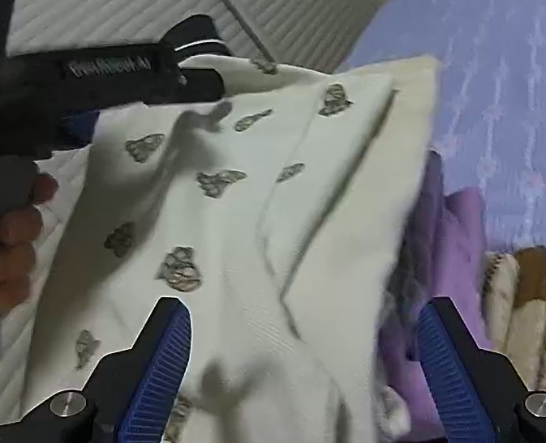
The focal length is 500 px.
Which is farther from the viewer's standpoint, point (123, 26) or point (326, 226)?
point (123, 26)

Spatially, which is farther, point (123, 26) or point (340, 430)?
point (123, 26)

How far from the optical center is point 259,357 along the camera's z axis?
136 millimetres

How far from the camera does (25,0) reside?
1.040 m

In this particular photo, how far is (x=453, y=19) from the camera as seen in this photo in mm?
765

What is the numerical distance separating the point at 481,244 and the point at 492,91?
352 millimetres

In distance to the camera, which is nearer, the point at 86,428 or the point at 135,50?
the point at 86,428

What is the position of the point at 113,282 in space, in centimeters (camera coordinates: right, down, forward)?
(-6.9, 2.7, 20.7)

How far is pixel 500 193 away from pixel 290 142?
27.4cm

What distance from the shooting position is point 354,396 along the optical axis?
0.124 metres

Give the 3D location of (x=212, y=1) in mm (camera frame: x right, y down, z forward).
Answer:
(-200, -691, 1463)

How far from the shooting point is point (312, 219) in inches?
7.05

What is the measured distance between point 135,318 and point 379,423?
0.327 ft

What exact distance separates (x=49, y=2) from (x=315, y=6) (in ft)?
3.558

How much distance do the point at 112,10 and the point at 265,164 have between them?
3.998ft

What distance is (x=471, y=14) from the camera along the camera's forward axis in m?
0.734

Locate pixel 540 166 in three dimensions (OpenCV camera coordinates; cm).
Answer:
(23.9, -4.5, 40.0)

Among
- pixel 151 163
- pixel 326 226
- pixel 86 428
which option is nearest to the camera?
pixel 86 428

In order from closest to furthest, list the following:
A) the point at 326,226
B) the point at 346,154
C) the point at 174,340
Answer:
the point at 174,340 < the point at 326,226 < the point at 346,154

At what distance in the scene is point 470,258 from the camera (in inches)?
9.56

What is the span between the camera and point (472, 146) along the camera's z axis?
49.0 cm

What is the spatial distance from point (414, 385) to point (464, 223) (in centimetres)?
11.7

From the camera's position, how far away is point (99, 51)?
0.197 m
